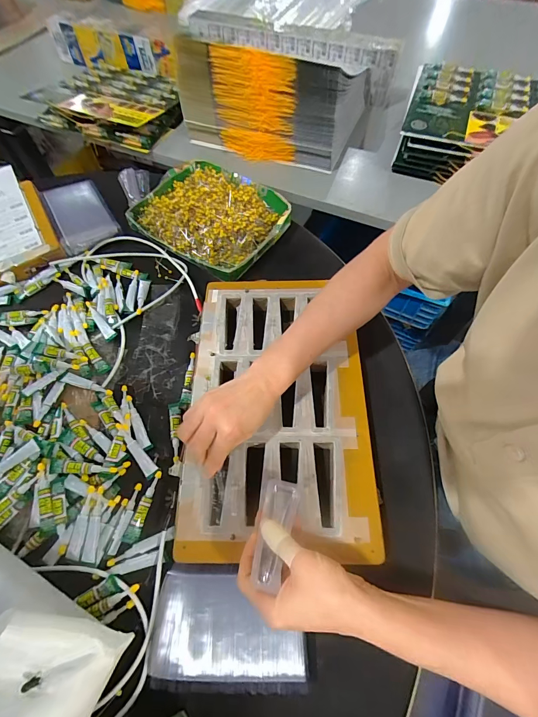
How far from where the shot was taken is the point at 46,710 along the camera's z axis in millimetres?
271

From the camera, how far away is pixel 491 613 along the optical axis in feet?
0.893

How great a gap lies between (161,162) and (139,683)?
900 mm

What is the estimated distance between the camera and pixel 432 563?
38.7 cm

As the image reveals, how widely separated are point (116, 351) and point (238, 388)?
9.95 inches

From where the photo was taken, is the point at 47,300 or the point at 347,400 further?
the point at 47,300

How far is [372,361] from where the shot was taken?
0.498m

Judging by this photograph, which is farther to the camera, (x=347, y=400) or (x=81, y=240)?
(x=81, y=240)

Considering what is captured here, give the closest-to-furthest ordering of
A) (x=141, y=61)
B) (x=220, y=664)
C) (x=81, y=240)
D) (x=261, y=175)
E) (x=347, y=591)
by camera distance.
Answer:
(x=347, y=591)
(x=220, y=664)
(x=81, y=240)
(x=261, y=175)
(x=141, y=61)

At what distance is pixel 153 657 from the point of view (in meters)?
0.338

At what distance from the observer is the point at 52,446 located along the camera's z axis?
433 millimetres

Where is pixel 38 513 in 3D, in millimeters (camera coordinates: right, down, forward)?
(-276, 185, 401)

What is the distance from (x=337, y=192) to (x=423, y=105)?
9.37 inches

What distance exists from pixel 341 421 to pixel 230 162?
25.75 inches

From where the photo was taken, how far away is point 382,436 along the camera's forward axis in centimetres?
45.9

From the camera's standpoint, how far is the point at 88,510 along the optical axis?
397mm

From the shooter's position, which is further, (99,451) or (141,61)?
(141,61)

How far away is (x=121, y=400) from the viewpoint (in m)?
0.473

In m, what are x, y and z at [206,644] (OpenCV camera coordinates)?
(-0.062, 0.287, 0.336)

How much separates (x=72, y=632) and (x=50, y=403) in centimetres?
28.0

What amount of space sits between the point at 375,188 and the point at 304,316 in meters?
0.484

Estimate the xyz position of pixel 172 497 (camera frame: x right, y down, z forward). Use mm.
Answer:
(-114, 165, 399)

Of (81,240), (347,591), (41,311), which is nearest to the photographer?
(347,591)
